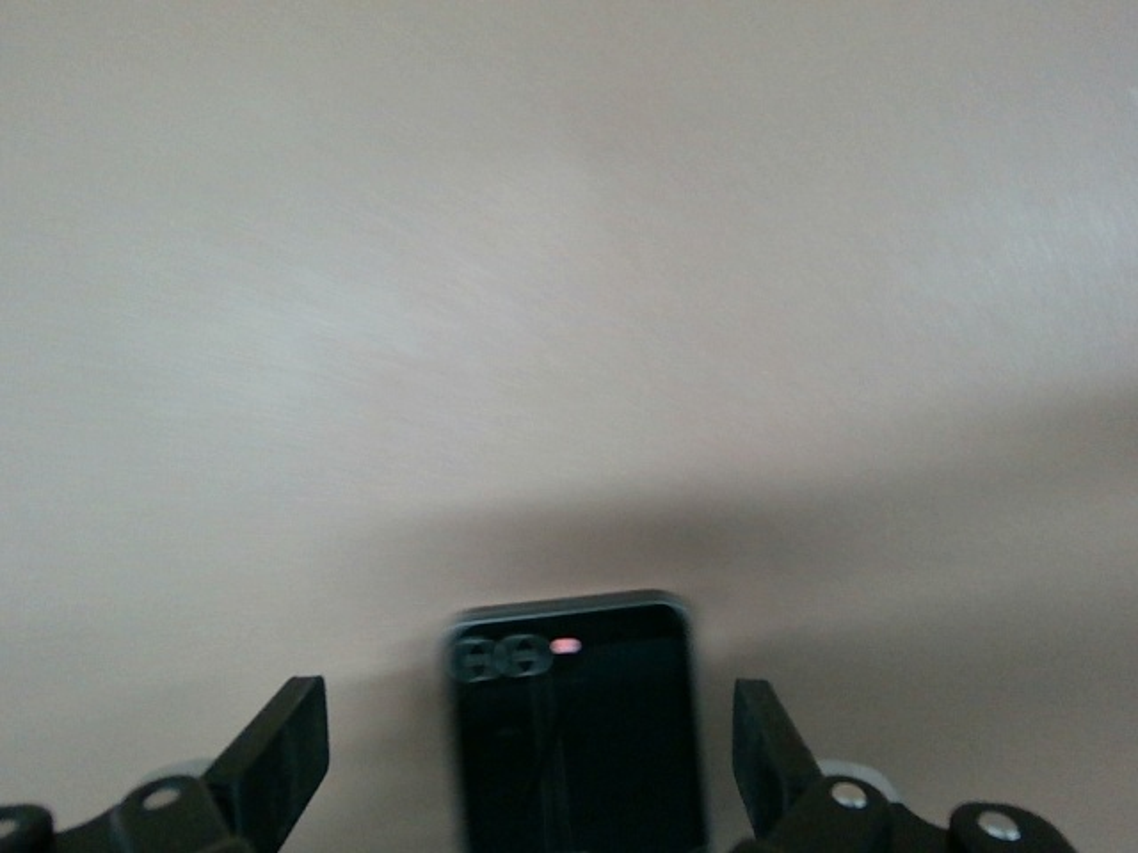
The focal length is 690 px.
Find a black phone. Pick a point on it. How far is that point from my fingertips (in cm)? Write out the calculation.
Where the fingertips would meet: at (531, 694), depth ≈ 16.4 cm
Black phone: at (571, 688), depth ≈ 20.2 cm
Forward = object depth − fingertip depth = 20.2 − 16.4 = 3.8 cm
Right of the fingertips ≈ 0.9 cm
Down from the fingertips ≈ 1.2 cm
Straight-line distance = √(forward² + right² + down²) = √(3.8² + 0.9² + 1.2²) = 4.1 cm
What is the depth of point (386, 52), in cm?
20.7
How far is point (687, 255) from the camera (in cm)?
21.3
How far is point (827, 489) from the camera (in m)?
0.217
